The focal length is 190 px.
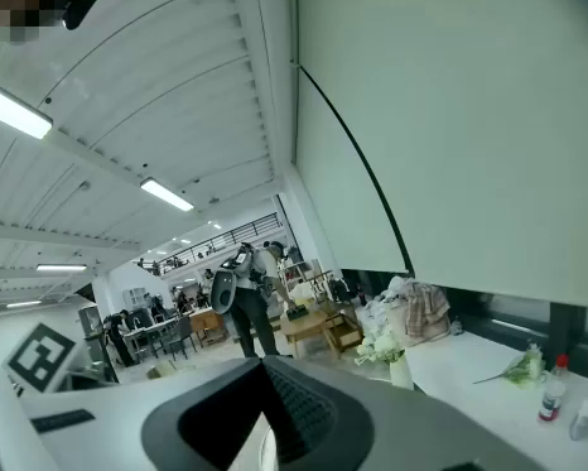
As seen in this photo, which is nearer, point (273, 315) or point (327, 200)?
point (327, 200)

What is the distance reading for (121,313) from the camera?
133.02 inches

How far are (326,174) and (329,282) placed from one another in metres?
1.112

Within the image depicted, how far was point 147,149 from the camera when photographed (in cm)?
183.1

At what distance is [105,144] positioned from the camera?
1.390 meters

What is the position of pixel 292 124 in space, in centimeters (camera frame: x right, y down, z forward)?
(0.6, -137.8, 226.4)

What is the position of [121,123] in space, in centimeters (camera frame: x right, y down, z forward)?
(-162.7, -119.7, 133.2)

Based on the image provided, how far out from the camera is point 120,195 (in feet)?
7.178

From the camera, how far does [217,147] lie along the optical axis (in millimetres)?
2467

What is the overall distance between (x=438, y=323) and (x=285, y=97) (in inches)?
89.49

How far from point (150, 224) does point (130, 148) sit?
2.253m

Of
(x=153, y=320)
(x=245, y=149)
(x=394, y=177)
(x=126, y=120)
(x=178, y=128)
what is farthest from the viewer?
(x=153, y=320)

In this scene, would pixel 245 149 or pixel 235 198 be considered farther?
pixel 235 198

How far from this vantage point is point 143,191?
2434mm

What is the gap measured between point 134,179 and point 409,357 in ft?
10.969

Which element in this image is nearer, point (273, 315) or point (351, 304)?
point (351, 304)

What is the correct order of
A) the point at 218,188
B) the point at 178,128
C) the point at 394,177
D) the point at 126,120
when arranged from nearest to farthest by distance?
the point at 394,177 → the point at 126,120 → the point at 178,128 → the point at 218,188

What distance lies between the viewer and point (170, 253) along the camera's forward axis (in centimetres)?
460.2

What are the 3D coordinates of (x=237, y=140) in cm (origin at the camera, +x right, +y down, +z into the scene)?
(-75.8, -136.7, 255.4)

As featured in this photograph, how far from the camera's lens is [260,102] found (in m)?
2.071

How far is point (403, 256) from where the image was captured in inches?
46.13

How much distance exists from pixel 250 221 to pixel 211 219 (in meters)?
1.607

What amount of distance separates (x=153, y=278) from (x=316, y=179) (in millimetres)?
5075
